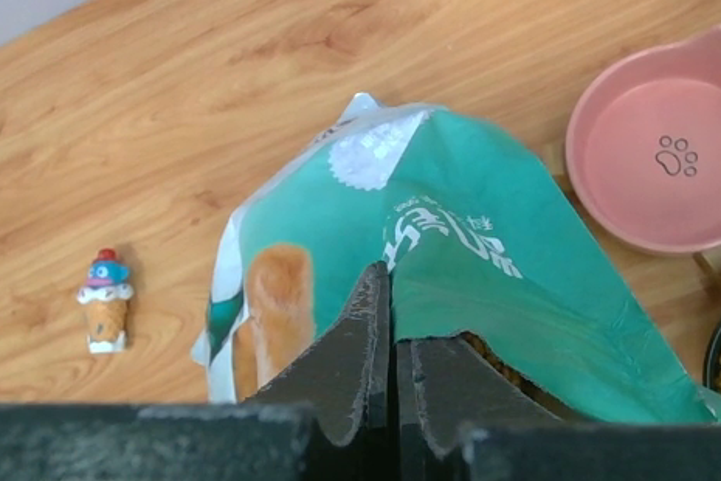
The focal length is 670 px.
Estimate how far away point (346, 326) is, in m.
0.106
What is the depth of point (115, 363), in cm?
52.6
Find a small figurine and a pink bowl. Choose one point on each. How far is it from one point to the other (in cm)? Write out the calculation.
Small figurine: at (106, 290), depth ~ 50.5 cm
Pink bowl: at (686, 135), depth ~ 41.5 cm
Difference across the image ~ 41.5 cm
Depth difference = 50.5 - 41.5 = 9.0 cm
Distance = sqrt(difference across the image**2 + depth difference**2) = sqrt(41.5**2 + 9.0**2) = 42.5 cm
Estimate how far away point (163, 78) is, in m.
0.578
